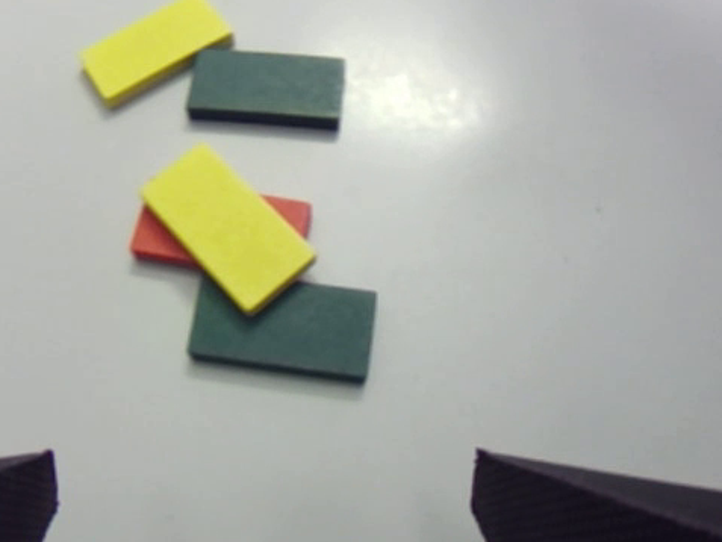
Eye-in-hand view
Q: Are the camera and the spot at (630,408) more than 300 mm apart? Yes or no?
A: No
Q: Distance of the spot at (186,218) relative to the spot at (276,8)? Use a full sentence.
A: From the spot at (276,8) to the spot at (186,218) it is 80 mm.
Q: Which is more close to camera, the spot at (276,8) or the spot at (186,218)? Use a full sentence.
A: Of the spot at (276,8) and the spot at (186,218), nearest the camera position is the spot at (186,218).
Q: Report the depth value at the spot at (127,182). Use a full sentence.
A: From the viewpoint of this photo, the spot at (127,182) is 174 mm away.
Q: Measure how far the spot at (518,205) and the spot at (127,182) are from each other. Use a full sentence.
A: From the spot at (518,205) to the spot at (127,182) it is 103 mm.
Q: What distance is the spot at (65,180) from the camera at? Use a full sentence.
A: Measured from the camera, the spot at (65,180) is 173 mm away.
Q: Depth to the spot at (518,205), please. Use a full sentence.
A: As far as I can tell, the spot at (518,205) is 178 mm from the camera.
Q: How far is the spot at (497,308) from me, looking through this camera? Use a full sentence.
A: The camera sees the spot at (497,308) at a depth of 167 mm.
